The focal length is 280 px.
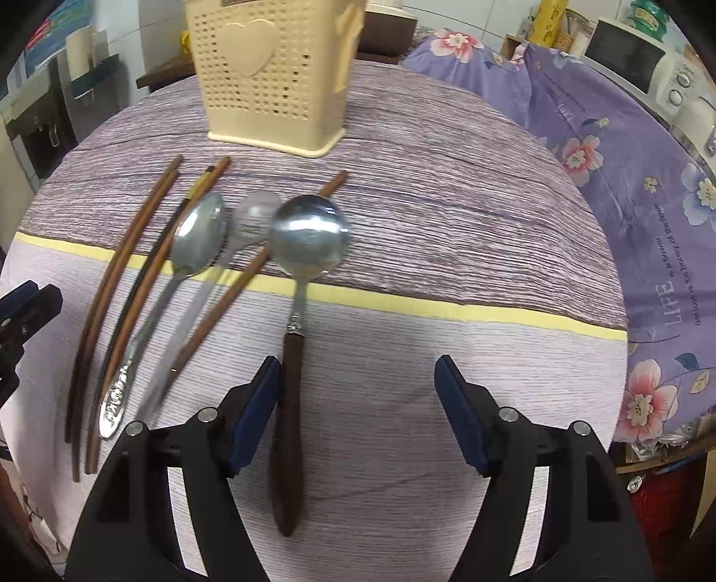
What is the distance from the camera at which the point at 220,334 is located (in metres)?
0.127

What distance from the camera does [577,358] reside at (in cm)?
14.1

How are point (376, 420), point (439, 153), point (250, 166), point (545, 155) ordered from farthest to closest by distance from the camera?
1. point (545, 155)
2. point (439, 153)
3. point (250, 166)
4. point (376, 420)

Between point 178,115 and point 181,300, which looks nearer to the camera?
point 181,300

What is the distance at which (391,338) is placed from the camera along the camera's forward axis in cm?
13.8

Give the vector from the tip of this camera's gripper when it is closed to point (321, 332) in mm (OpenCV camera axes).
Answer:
(-20, -15, 6)

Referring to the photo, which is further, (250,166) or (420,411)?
(250,166)

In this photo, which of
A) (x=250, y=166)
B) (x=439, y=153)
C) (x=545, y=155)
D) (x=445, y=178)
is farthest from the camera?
(x=545, y=155)

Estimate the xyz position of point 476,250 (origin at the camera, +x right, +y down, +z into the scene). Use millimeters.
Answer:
(80, -26, 175)

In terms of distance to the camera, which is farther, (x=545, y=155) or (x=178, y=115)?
(x=545, y=155)

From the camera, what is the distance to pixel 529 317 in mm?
151

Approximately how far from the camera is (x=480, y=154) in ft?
0.823

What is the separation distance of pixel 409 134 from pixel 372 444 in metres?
0.273

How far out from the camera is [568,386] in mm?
130

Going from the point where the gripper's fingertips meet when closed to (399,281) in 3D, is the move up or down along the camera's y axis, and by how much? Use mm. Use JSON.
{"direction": "up", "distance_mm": 41}

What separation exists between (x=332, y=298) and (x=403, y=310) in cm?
3.9

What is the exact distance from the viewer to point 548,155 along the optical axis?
0.295m

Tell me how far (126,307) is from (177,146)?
18.7 centimetres

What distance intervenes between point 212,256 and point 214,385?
7.5 cm

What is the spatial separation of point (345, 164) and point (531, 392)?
211 mm

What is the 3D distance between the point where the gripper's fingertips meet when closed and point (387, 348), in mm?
16

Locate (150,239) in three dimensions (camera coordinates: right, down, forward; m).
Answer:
(-0.146, -0.034, 0.150)

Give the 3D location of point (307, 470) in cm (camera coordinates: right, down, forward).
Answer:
(-2.3, 7.9, 10.0)

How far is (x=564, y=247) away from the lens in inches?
7.51

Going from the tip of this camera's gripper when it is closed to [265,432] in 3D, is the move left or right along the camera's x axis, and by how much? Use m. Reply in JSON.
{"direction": "left", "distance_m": 0.043}

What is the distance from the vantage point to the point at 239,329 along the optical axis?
5.10 inches

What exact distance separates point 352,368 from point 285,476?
0.060 meters
